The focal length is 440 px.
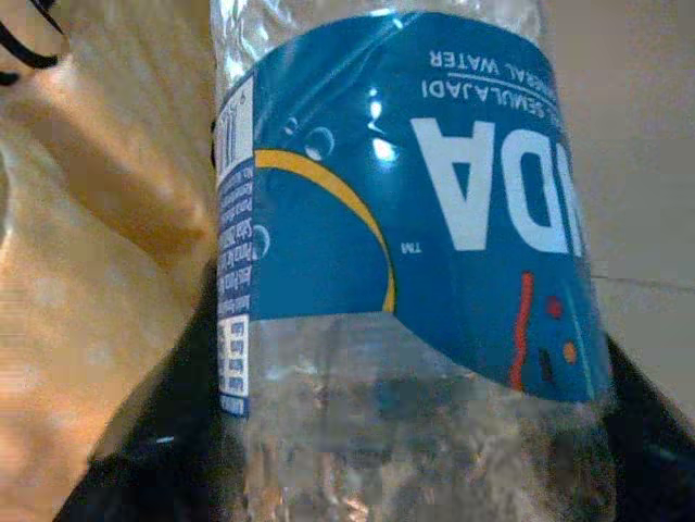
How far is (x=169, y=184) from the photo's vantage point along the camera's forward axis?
0.206 meters

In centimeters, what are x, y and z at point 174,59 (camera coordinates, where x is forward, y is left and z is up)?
(23.4, 9.3, 10.8)

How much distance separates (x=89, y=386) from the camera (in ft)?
0.513

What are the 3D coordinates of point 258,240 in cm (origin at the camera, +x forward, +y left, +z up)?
(6.3, 1.3, 0.3)

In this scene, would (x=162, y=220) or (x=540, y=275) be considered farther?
(x=162, y=220)

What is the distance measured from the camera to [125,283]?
17.1 cm

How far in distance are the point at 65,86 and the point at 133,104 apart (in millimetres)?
32

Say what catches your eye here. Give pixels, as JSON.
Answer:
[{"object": "water bottle", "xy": [402, 272]}]

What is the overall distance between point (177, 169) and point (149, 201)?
0.025 meters

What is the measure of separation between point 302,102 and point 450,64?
2.1 centimetres

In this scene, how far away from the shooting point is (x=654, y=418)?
0.060 metres

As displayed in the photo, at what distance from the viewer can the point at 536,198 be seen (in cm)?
6.2

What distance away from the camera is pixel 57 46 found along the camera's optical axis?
157mm

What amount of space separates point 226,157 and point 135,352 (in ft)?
0.417

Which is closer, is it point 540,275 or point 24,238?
point 540,275

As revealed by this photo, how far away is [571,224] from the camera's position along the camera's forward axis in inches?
2.58

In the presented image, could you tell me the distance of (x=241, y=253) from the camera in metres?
0.065

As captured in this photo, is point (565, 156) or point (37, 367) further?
point (37, 367)
